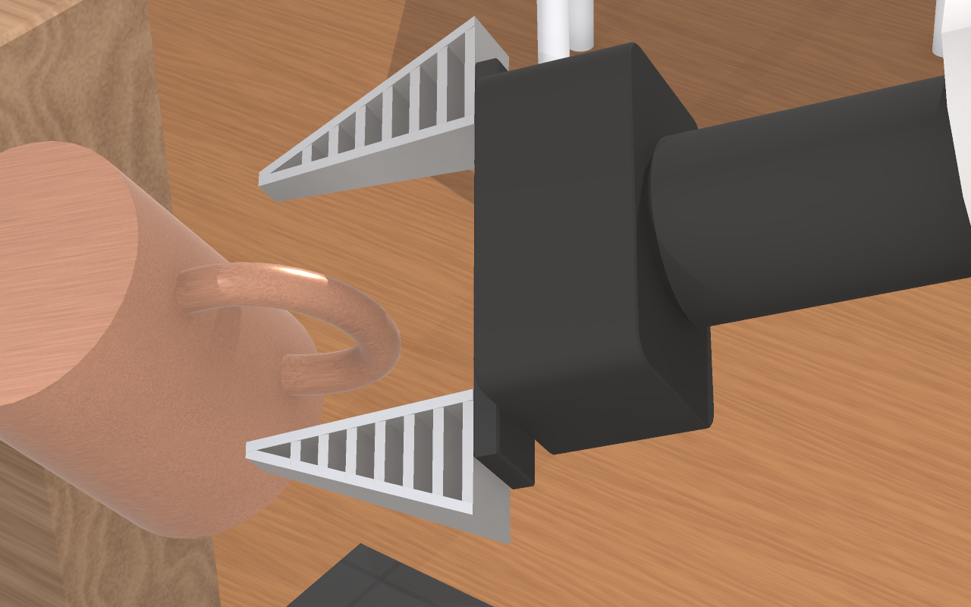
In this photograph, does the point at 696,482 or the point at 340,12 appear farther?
the point at 340,12

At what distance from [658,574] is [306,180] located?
137.3 centimetres

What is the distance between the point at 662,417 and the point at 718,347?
5.396 ft

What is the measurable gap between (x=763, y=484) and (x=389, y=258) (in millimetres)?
464

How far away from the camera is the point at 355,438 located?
544 mm

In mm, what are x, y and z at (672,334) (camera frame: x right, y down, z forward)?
(40, 7, 526)

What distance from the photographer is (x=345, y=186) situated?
0.588 m

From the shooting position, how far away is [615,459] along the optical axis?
2.045 metres

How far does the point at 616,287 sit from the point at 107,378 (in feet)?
0.383

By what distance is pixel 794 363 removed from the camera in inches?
84.46

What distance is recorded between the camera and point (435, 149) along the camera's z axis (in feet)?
1.878

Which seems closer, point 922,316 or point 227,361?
point 227,361

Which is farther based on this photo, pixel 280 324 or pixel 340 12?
pixel 340 12

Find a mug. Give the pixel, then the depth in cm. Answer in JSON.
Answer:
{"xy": [157, 347], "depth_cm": 55.3}

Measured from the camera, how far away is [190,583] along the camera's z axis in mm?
1713

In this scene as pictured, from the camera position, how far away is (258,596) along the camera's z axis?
192.0cm

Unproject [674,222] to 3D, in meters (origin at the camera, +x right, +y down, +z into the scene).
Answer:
(0.039, -0.017, 0.517)

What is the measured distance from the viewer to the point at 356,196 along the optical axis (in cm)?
238.7
